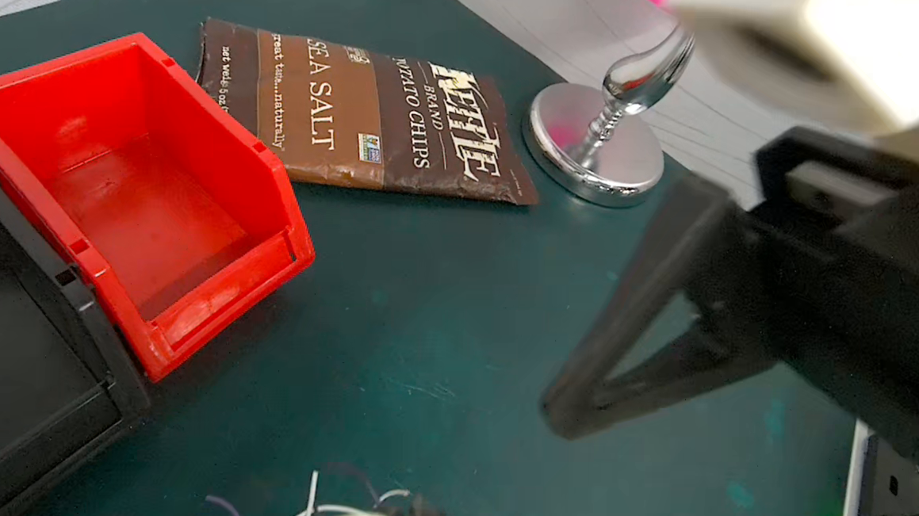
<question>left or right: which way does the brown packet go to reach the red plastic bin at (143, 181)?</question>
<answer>Left.</answer>
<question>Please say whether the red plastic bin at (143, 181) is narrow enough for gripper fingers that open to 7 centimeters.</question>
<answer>No.</answer>
